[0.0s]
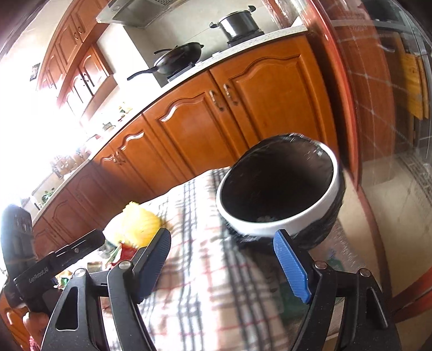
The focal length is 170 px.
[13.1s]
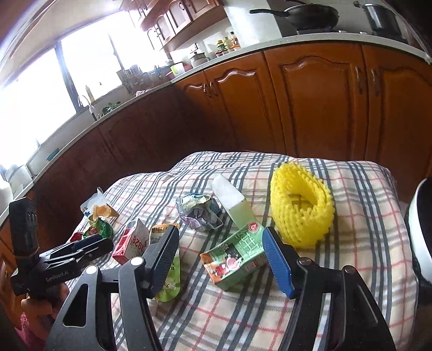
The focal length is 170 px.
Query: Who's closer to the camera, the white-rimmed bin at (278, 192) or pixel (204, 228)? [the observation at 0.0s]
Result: Pixel (204, 228)
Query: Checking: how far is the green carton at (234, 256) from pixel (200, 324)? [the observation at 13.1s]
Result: 0.095 m
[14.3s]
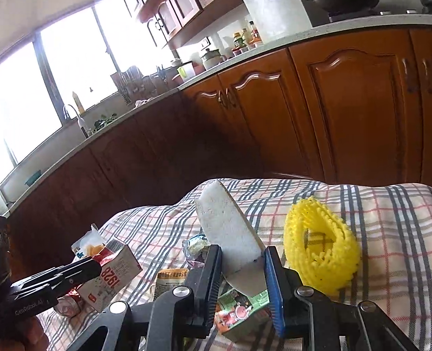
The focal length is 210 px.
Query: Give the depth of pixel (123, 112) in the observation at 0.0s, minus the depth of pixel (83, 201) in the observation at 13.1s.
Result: 0.441 m
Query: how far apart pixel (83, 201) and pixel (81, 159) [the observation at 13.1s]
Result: 0.327 m
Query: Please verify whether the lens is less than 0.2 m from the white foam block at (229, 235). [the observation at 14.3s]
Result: Yes
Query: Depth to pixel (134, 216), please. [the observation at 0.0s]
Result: 0.301 m
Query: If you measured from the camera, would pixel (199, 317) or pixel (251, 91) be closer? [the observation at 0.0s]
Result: Pixel (199, 317)
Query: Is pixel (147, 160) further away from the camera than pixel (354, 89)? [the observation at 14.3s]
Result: Yes
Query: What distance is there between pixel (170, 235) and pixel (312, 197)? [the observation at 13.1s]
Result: 0.162 m
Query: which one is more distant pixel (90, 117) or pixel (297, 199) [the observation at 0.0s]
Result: Pixel (90, 117)
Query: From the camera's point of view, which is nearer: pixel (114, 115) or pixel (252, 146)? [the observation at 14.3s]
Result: Pixel (252, 146)
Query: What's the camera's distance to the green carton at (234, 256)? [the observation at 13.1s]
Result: 0.173 m
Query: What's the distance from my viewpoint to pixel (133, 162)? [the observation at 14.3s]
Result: 1.271 m
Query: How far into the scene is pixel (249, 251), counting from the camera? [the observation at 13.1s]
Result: 0.169 m
